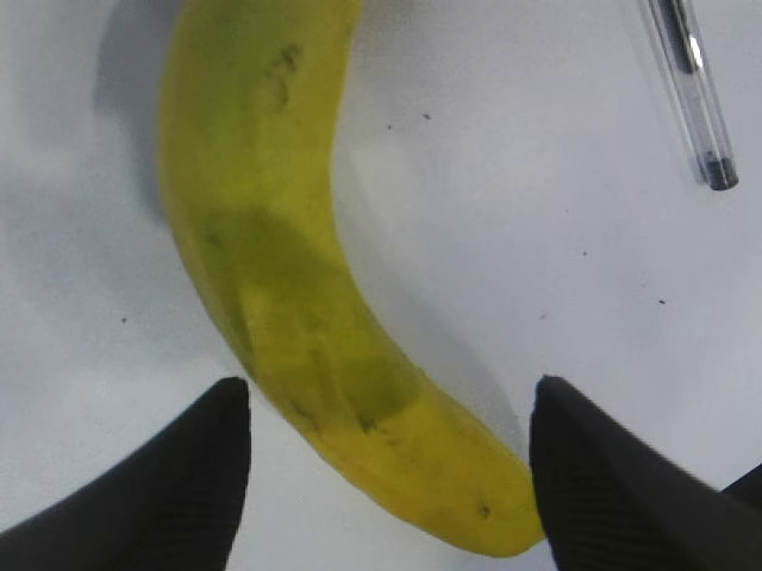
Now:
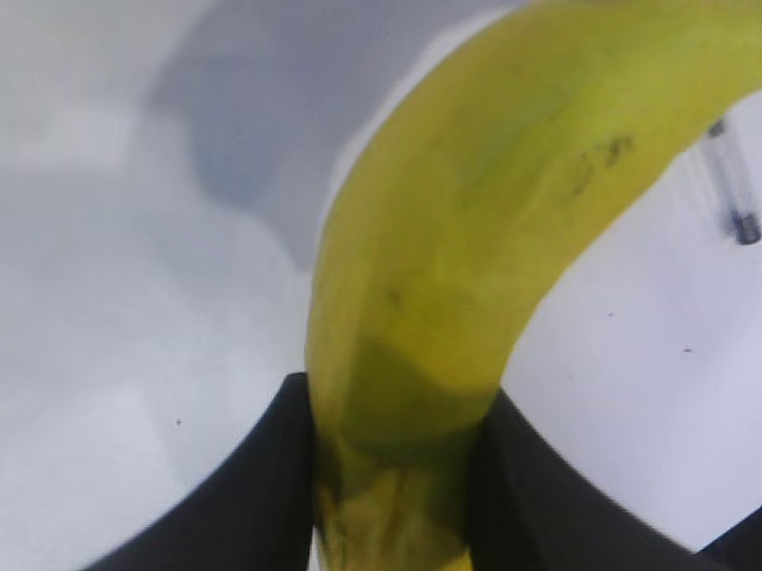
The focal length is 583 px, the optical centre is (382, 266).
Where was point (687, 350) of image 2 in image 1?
[658, 301]
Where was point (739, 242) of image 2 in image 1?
[714, 187]
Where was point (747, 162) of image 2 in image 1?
[725, 103]
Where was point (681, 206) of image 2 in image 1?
[659, 143]
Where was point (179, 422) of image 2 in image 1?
[126, 319]
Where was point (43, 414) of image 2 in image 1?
out of view
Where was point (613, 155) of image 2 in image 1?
moved
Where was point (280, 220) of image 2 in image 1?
hidden
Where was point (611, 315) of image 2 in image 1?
[583, 254]
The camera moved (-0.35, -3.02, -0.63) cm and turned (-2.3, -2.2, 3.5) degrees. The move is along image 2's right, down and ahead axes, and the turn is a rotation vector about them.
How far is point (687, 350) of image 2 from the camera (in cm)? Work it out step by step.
Match in image 1: (658, 301)
Lens distortion: small
Without the rotation = (658, 301) rotated by (2.3, 2.2, -3.5) degrees = (687, 260)
Shift in y = 260 - 350 = -90 px
Pixels from centre = 260 - 266 = -6 px
Depth = (focal length * move down - pixels from centre * move ahead) / shift = (583 * (-3.02) - (-6) * (-0.63)) / (-90) = (-1760.66 - 3.78) / (-90) = -1764.44 / (-90) = 19.6 cm
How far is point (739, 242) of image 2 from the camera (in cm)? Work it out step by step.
Match in image 1: (714, 187)
Lens distortion: small
Without the rotation = (714, 187) rotated by (2.3, 2.2, -3.5) degrees = (740, 139)
Shift in y = 139 - 242 = -103 px
Pixels from centre = 139 - 266 = -127 px
Depth = (focal length * move down - pixels from centre * move ahead) / shift = (583 * (-3.02) - (-127) * (-0.63)) / (-103) = (-1760.66 - 80.01) / (-103) = -1840.67 / (-103) = 17.9 cm
